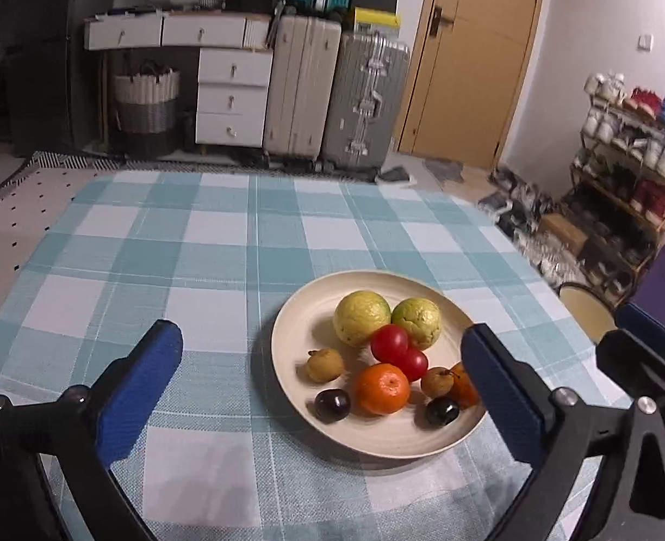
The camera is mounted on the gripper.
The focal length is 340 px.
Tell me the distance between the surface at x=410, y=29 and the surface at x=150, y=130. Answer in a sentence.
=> The distance is about 6.1 feet.
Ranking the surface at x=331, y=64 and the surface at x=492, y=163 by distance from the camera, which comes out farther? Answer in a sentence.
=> The surface at x=492, y=163 sits farther back.
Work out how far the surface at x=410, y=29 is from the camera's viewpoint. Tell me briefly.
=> Around 6.0 feet.
